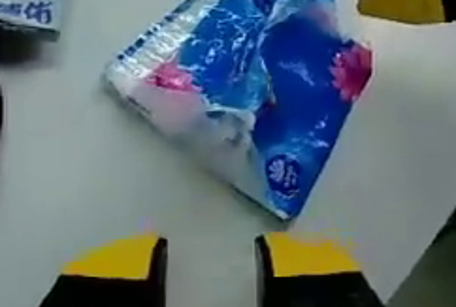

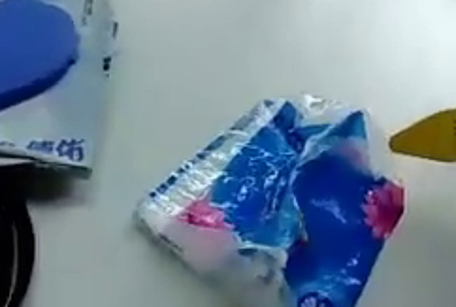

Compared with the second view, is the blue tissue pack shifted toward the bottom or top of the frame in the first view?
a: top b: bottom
a
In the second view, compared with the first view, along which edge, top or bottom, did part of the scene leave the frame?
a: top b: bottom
b
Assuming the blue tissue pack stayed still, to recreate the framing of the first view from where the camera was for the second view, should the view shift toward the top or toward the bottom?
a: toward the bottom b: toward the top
a
